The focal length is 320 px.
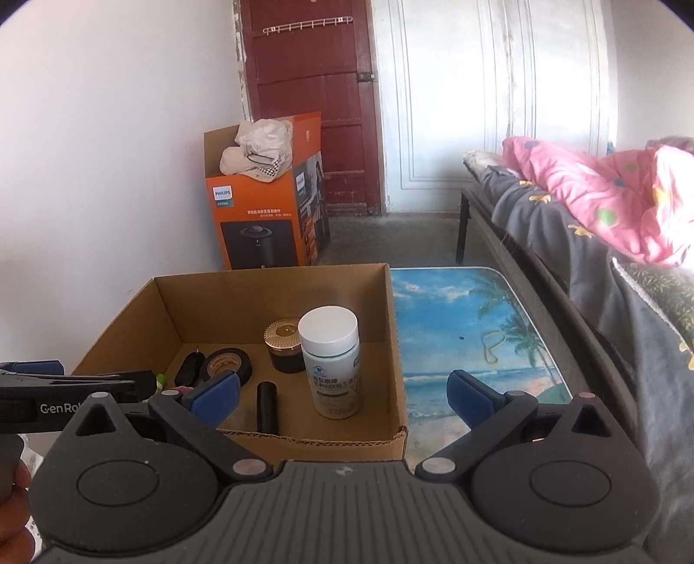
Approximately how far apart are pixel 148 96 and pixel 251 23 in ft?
3.367

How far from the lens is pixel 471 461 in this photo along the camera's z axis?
0.188ft

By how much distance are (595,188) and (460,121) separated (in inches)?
50.80

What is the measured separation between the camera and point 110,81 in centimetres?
67.1

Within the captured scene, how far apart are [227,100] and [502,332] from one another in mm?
1790

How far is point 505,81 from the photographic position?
141.6 cm

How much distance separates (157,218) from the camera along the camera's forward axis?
1057 millimetres

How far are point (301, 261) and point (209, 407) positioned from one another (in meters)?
1.312

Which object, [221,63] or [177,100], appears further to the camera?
[221,63]

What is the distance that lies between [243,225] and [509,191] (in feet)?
3.454

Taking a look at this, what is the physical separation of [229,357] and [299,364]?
3.65 inches

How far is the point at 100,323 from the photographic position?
78.8 centimetres

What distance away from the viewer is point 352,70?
1.527 m

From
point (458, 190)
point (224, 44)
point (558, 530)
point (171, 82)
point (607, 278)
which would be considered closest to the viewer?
point (558, 530)

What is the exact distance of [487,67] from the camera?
1.390 metres

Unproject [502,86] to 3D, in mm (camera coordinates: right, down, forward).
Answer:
(925, -1216, 1438)

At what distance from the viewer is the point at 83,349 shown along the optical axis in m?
0.714

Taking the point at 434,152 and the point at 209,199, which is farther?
the point at 434,152

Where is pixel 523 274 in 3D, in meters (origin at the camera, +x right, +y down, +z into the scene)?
(0.439, -0.051, 0.708)

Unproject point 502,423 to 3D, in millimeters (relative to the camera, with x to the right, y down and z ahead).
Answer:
(40, 32, 70)

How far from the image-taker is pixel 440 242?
5.427 ft

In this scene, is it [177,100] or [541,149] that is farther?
[177,100]

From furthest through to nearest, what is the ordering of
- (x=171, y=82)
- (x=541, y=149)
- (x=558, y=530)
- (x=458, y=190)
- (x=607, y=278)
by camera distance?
(x=458, y=190) > (x=171, y=82) > (x=541, y=149) > (x=607, y=278) > (x=558, y=530)
